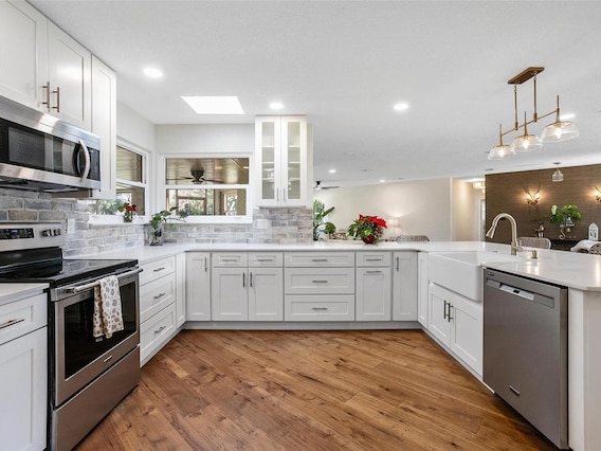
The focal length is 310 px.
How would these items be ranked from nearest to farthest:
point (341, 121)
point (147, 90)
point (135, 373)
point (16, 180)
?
point (16, 180) < point (135, 373) < point (147, 90) < point (341, 121)

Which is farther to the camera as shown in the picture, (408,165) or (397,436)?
(408,165)

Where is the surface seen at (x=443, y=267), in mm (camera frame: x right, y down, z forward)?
(1210, 352, 2584)

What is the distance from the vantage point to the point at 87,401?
162 cm

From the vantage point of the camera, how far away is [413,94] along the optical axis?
290cm

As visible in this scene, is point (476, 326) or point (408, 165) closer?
point (476, 326)

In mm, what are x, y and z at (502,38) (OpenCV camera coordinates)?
(1306, -1210, 1984)

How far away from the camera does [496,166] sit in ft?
23.0

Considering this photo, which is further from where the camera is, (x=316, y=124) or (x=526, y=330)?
(x=316, y=124)

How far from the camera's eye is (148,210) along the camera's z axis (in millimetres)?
3662

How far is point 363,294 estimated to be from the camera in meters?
3.19

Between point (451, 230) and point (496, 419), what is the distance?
8.17 m

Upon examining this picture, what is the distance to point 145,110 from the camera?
10.8 feet

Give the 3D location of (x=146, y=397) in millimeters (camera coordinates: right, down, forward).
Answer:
(-1014, 1133, 2020)

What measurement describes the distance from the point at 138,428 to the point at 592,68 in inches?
160

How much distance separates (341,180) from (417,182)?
99.8 inches

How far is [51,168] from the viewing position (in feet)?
5.77

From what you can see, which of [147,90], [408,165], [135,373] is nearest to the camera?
[135,373]

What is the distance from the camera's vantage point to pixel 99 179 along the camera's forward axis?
7.20ft

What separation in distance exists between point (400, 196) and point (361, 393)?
351 inches

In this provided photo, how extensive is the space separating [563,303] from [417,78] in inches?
77.0

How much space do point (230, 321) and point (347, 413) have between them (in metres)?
1.69

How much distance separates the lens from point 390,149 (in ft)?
17.2
